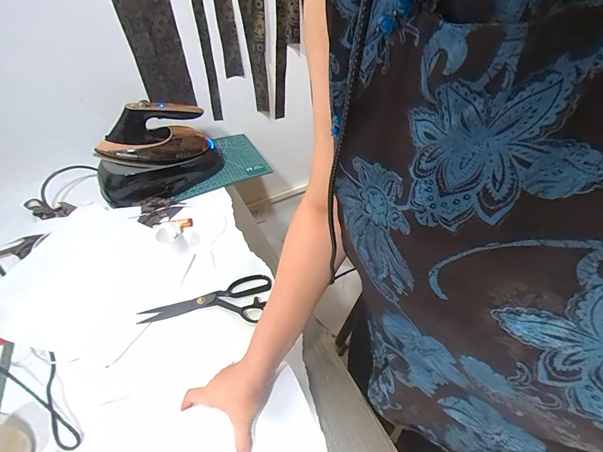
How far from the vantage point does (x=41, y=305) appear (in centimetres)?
61.6

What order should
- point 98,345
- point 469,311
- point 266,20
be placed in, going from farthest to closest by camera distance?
point 266,20 > point 98,345 > point 469,311

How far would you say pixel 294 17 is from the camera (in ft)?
2.788

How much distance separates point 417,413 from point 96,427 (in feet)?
1.547

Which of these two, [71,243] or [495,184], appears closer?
[495,184]

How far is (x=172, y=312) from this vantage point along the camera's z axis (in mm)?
599

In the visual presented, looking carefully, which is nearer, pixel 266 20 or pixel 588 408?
pixel 588 408

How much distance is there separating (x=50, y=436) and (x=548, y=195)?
663 millimetres

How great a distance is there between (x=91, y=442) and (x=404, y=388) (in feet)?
1.539

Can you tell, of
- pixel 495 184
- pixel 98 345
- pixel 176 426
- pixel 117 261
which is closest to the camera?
pixel 495 184

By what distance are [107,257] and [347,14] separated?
28.85 inches

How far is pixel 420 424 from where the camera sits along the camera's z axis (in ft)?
1.305

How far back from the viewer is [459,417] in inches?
11.98

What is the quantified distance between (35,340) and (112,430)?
0.721 ft

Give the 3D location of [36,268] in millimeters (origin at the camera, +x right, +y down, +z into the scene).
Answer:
(-577, 93, 687)

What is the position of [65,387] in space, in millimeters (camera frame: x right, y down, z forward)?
(-380, 259, 508)

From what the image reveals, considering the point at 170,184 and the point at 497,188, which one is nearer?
the point at 497,188

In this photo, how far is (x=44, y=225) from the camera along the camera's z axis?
0.749m

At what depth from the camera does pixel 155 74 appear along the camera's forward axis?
2.651 ft

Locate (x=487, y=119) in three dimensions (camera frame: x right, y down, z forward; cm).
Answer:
(7.7, -4.4, 13.1)

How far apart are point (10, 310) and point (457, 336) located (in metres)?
0.772

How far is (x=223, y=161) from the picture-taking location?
89.9cm

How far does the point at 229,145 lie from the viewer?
38.93 inches
